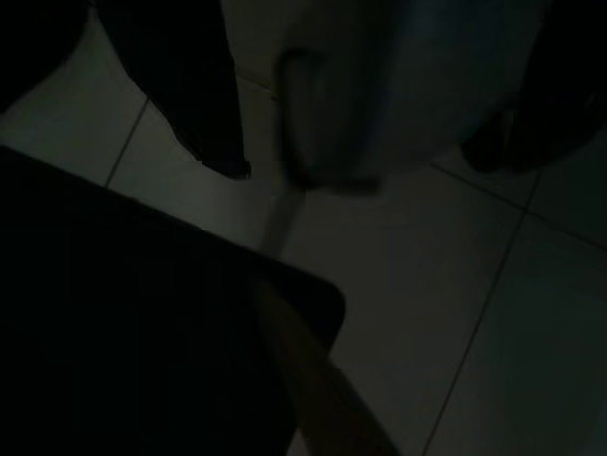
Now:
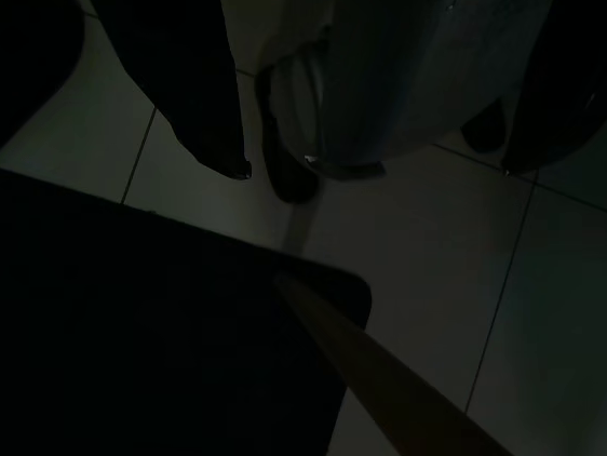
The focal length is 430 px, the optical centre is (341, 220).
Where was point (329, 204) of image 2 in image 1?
[312, 210]
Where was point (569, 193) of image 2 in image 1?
[560, 224]
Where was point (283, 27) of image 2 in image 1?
[283, 30]
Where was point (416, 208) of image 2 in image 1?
[400, 223]
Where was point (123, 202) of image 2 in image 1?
[107, 186]
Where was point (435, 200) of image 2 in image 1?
[421, 217]
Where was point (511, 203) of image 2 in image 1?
[498, 228]
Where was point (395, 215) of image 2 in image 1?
[378, 228]
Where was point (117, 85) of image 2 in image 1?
[114, 72]
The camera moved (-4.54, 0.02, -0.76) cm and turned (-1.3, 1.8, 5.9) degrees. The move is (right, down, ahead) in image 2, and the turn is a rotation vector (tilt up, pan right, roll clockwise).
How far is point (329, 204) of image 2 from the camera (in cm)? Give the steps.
Match in image 1: (312, 210)
Lens distortion: small
With the camera's turn undone = (312, 210) rotated by (1.3, -1.8, -5.9) degrees = (297, 204)
Disparity in x = 297 − 329 = -32 px
Pixels from centre = 297 − 341 = -44 px
Depth = (focal length × move right − pixels from centre × move ahead) / disparity = (430 × (-4.54) − (-44) × (-0.76)) / (-32) = (-1952.2 − 33.44) / (-32) = -1985.64 / (-32) = 62.1 cm
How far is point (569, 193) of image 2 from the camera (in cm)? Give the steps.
Match in image 1: (560, 224)
Lens distortion: small
With the camera's turn undone = (560, 224) rotated by (1.3, -1.8, -5.9) degrees = (542, 193)
Disparity in x = 542 − 569 = -27 px
Pixels from centre = 542 − 341 = 201 px
Depth = (focal length × move right − pixels from centre × move ahead) / disparity = (430 × (-4.54) − 201 × (-0.76)) / (-27) = (-1952.2 − (-152.76)) / (-27) = -1799.44 / (-27) = 66.6 cm
